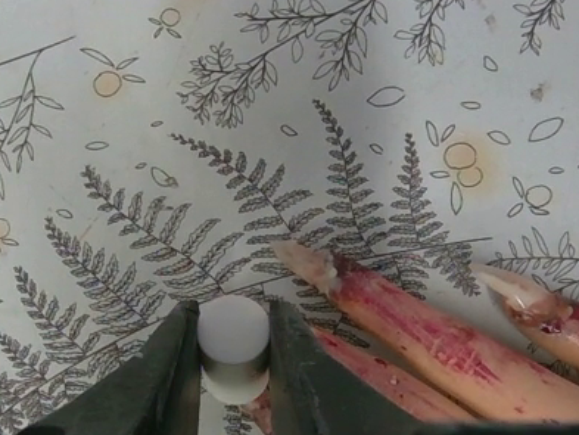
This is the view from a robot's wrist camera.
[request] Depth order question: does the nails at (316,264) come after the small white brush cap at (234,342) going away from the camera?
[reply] Yep.
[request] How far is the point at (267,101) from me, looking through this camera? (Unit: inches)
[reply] Around 7.4 inches.
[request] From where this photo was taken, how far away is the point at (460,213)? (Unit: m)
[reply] That's 0.185 meters.
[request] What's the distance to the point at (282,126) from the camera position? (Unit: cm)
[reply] 18.8 centimeters from the camera.
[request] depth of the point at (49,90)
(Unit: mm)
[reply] Somewhere near 192 millimeters.
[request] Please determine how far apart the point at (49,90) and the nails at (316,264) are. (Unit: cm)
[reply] Around 9.7 centimeters, point to point.
